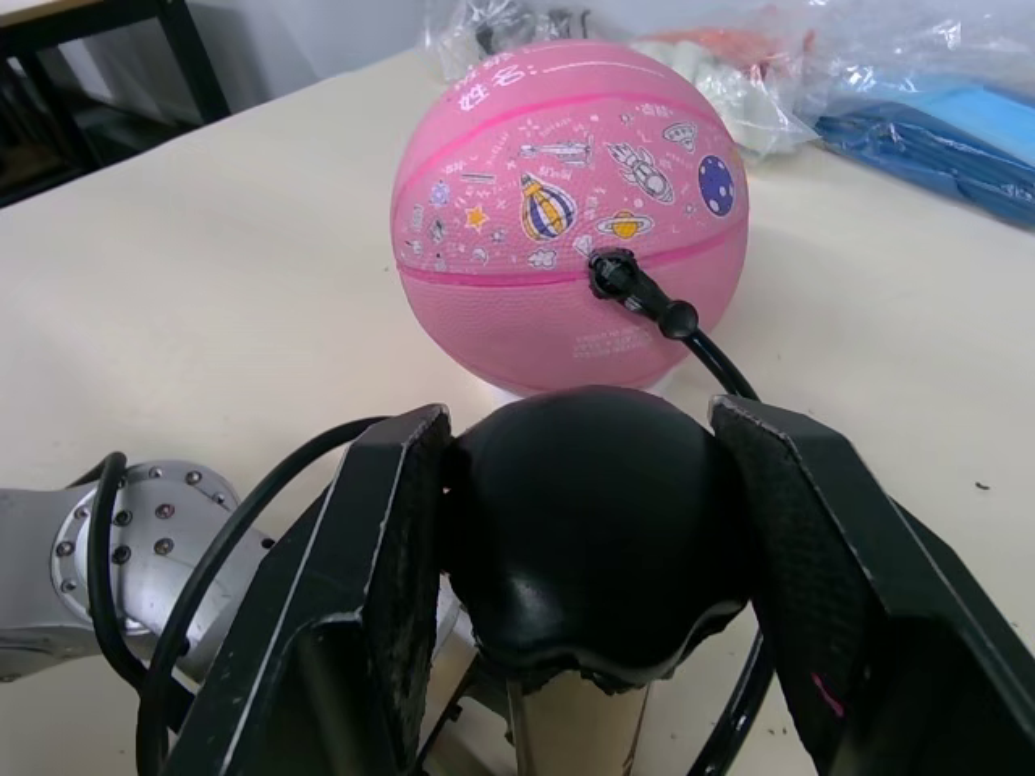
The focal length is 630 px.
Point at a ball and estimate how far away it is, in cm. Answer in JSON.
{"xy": [570, 149], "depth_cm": 25.4}
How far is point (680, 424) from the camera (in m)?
0.091
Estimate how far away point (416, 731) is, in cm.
6.9
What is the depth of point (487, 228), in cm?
26.1
